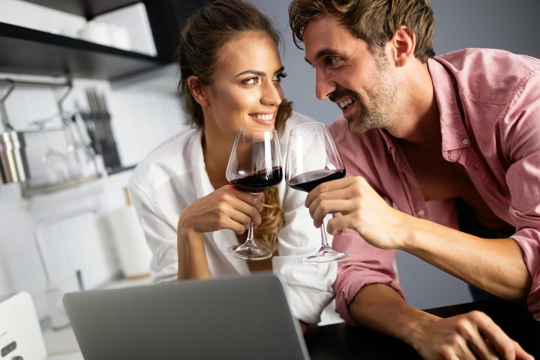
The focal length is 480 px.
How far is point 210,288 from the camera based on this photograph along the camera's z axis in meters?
0.69

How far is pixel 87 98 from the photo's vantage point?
2.43m

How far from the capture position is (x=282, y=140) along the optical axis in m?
1.50

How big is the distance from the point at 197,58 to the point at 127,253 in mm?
1255

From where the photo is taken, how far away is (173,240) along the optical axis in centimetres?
156

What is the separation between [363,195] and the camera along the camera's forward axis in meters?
0.90

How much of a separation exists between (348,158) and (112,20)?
1854 millimetres

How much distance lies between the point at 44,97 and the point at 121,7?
2.26ft

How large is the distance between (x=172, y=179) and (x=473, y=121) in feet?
3.14

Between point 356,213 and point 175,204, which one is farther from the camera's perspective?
point 175,204

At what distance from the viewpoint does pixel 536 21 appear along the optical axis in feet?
6.16

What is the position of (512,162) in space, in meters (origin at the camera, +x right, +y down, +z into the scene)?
(0.61, -0.04, 1.20)

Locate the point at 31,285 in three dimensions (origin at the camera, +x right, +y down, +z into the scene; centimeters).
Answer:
(-101, 44, 202)

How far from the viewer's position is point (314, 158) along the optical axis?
0.98m

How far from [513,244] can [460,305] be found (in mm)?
171

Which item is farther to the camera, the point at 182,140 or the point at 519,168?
the point at 182,140

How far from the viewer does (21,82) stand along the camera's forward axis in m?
1.98

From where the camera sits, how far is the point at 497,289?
99cm

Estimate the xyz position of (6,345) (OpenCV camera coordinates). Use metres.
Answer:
(-0.62, 0.39, 1.13)

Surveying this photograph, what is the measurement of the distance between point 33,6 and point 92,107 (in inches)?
20.6

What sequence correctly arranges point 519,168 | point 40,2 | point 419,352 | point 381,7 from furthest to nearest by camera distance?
point 40,2 → point 381,7 → point 519,168 → point 419,352

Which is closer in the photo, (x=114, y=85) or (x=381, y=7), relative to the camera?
(x=381, y=7)

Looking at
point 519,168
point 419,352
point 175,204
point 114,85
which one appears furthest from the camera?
point 114,85
